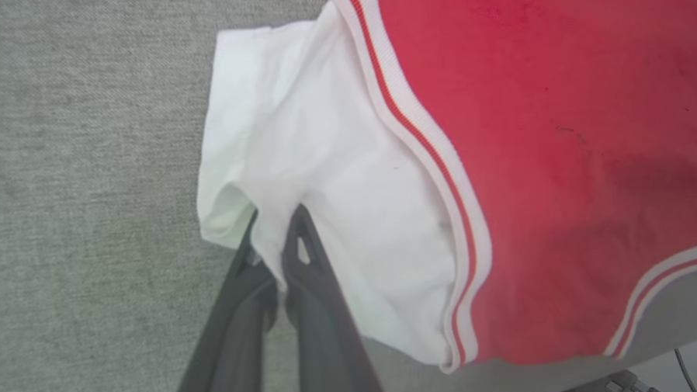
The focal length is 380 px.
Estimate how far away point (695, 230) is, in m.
0.175
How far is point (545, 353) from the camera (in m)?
0.153
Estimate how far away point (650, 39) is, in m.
0.179
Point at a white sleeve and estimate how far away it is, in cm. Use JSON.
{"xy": [308, 145], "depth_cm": 13.2}
